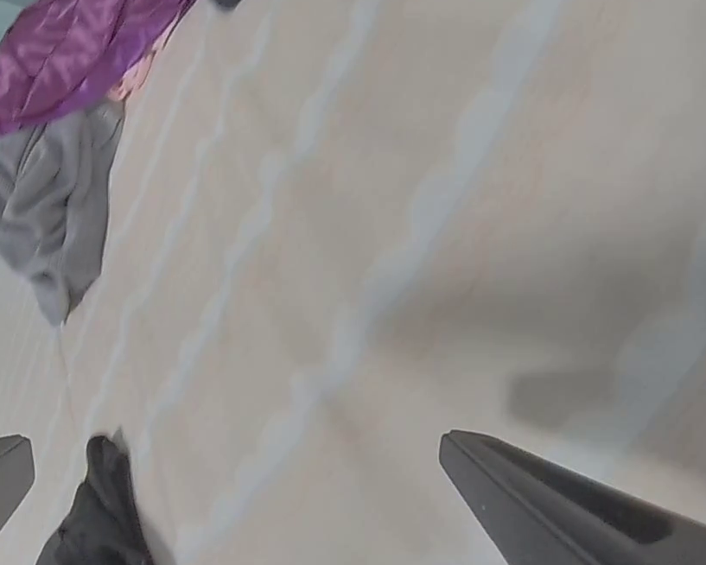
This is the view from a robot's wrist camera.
> Is distance camera to pixel (x=627, y=383) smaller than 15 cm?
Yep.
> Depth reading at pixel (x=23, y=271)? In cm, please.
34.6 cm.
> how far away is pixel (x=295, y=68) from the camera in this shot
In cm, please.
19.6 cm.
> How far off is pixel (x=307, y=119) from whoever took this picture? In cm, please.
18.6 cm.
> Is pixel (x=371, y=562) nearer to the point the photo was taken from than pixel (x=124, y=393)?
Yep.
